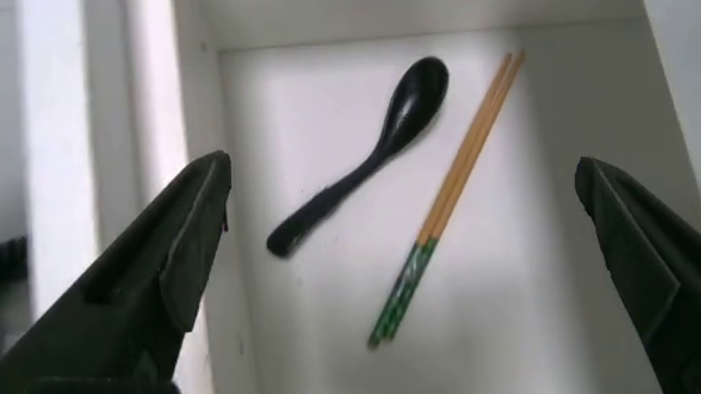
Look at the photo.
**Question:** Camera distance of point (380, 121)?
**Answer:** 0.322 m

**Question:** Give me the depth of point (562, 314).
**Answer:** 0.305 m

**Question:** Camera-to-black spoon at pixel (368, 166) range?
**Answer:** 0.310 m

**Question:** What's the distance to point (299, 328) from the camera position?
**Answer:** 0.297 m

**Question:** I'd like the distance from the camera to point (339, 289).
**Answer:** 0.303 m

